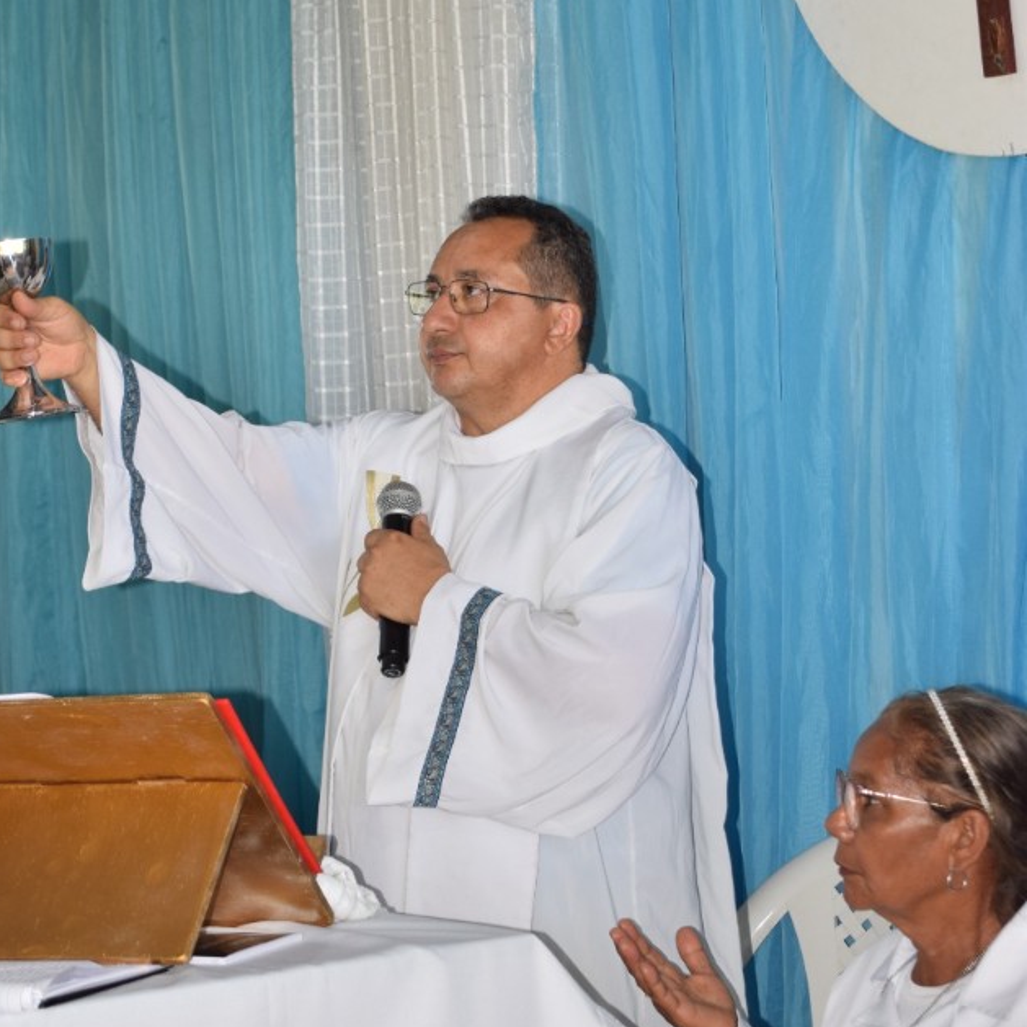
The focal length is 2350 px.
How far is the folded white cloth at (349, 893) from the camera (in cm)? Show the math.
Endpoints: (328, 854), (358, 922)
True size ≈ 8.6 cm
Apparent size = √((358 − 328)² + (922 − 854)²) = 74 px
Distance = focal length × true size ÷ apparent size = 2350 × 8.6 ÷ 74 = 273.1 cm
